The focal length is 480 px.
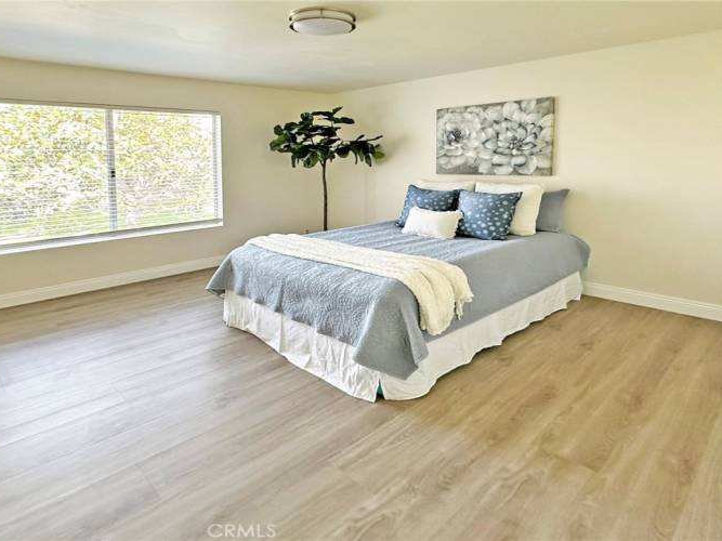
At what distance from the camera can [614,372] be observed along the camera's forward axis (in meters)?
2.76

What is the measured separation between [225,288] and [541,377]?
228 cm

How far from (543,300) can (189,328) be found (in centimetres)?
269

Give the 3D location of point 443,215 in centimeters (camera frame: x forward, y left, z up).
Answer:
(395, -68, 45)

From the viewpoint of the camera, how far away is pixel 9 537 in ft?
5.46

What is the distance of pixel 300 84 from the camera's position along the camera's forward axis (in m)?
5.56

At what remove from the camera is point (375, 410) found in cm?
243

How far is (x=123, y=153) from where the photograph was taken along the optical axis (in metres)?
4.83

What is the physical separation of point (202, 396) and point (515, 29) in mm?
3057

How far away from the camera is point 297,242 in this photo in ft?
11.6

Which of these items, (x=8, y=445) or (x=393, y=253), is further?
(x=393, y=253)

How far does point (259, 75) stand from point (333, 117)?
984mm

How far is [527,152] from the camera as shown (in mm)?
4434

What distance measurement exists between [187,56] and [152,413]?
9.70 ft

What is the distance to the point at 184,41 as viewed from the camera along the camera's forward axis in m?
3.54

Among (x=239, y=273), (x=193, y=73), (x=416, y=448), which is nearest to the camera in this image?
(x=416, y=448)

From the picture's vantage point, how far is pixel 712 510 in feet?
5.43

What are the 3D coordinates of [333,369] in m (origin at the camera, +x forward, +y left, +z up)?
(2.73, 0.15, -0.56)

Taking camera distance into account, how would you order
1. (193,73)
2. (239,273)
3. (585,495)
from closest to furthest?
(585,495), (239,273), (193,73)

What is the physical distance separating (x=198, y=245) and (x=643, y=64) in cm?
459

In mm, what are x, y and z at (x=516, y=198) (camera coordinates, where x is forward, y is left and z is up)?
(3928, -1291, 595)

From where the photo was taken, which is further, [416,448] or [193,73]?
[193,73]

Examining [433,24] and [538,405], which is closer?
[538,405]
